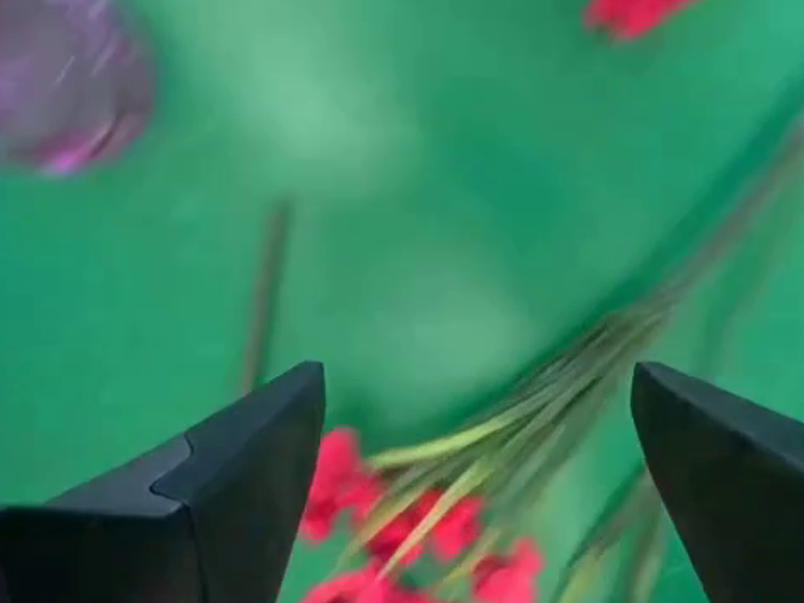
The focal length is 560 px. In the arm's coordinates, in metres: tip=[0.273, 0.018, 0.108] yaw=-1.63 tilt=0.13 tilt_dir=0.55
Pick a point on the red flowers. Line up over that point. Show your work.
Red flowers: at (411, 540)
Where the gripper would land: (487, 269)
Error right in the picture ≈ -0.028 m
Error up in the picture ≈ -0.106 m
Picture right, in the arm's axes = (cos(yaw), sin(yaw)) = (cos(-1.63), sin(-1.63)) = (-0.059, -0.998)
Picture up, in the arm's axes = (-sin(yaw), cos(yaw)) = (0.998, -0.059)
Move = error right × picture right + error up × picture up = -0.028 × (-0.059, -0.998) + (-0.106) × (0.998, -0.059) = (-0.104, 0.034) m
Target = tip + move = (0.273, 0.018) + (-0.104, 0.034) = (0.169, 0.052) m
Length of the move = √((-0.104)² + 0.034²) = 0.109 m
Lined up to begin with (within 0.02 m)? 0.109 ≥ 0.02, so no
